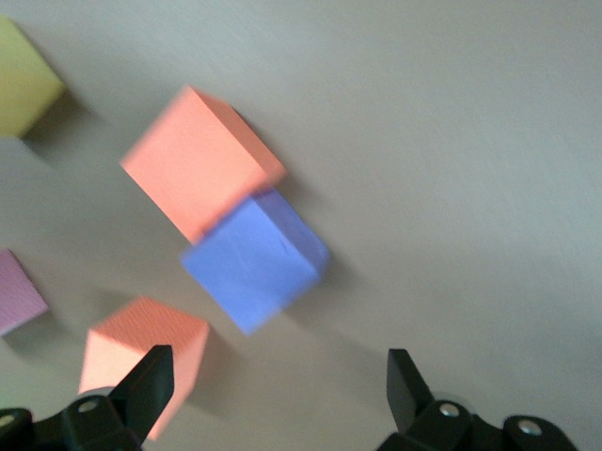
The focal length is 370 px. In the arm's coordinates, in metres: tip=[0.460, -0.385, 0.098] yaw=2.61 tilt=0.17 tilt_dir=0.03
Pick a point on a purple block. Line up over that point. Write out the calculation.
Purple block: at (16, 297)
Going straight down, the gripper lands at: (311, 288)
Error right in the image ≈ -0.237 m
Error up in the image ≈ -0.012 m
Image right, in the arm's axes = (cos(yaw), sin(yaw)) = (cos(2.61), sin(2.61)) = (-0.862, 0.507)
Image up, in the arm's axes = (-sin(yaw), cos(yaw)) = (-0.507, -0.862)
Move = error right × image right + error up × image up = -0.237 × (-0.862, 0.507) + (-0.012) × (-0.507, -0.862) = (0.210, -0.110) m
Goal = tip + move = (0.460, -0.385) + (0.210, -0.110) = (0.670, -0.495) m
Length of the move = √(0.210² + (-0.110)²) = 0.237 m
Already lined up (within 0.02 m)? 0.237 ≥ 0.02, so no
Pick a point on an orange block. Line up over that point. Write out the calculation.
Orange block: at (199, 159)
Going straight down, the gripper lands at: (311, 288)
Error right in the image ≈ -0.053 m
Error up in the image ≈ 0.094 m
Image right, in the arm's axes = (cos(yaw), sin(yaw)) = (cos(2.61), sin(2.61)) = (-0.862, 0.507)
Image up, in the arm's axes = (-sin(yaw), cos(yaw)) = (-0.507, -0.862)
Move = error right × image right + error up × image up = -0.053 × (-0.862, 0.507) + 0.094 × (-0.507, -0.862) = (-0.002, -0.108) m
Goal = tip + move = (0.460, -0.385) + (-0.002, -0.108) = (0.458, -0.493) m
Length of the move = √((-0.002)² + (-0.108)²) = 0.108 m
Already lined up (within 0.02 m)? 0.108 ≥ 0.02, so no
